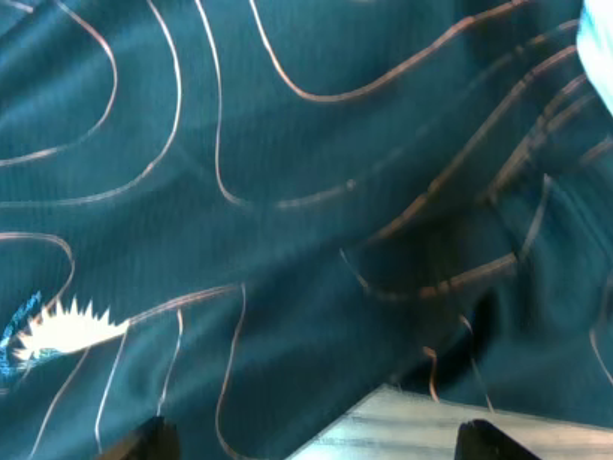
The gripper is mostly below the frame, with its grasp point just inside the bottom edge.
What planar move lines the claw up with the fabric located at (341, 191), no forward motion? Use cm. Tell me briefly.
Slide 0.7 centimeters to the right and 3.6 centimeters up.
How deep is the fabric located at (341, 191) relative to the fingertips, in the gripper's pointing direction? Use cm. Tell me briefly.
5.2 centimeters forward.
